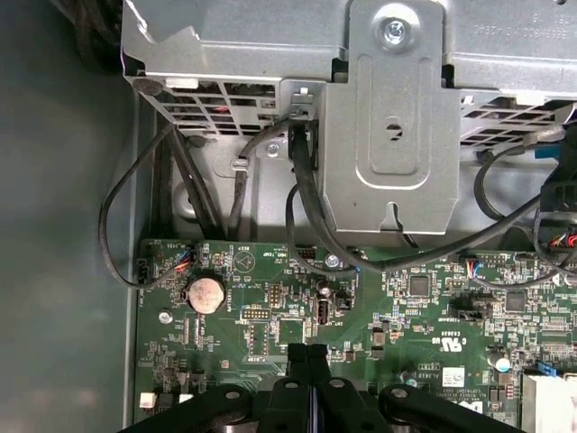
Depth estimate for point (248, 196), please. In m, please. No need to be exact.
The camera is 0.22 meters from point (248, 196).
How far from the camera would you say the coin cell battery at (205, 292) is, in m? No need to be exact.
Roughly 0.20 meters.
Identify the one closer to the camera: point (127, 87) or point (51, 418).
It's point (51, 418).
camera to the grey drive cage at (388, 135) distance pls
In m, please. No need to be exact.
0.13 meters from the camera.
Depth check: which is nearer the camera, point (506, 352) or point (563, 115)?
That would be point (563, 115).
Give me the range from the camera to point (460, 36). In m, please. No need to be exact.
Roughly 0.13 meters from the viewpoint.
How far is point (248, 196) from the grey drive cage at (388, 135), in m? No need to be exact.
Straight line: 0.11 meters.
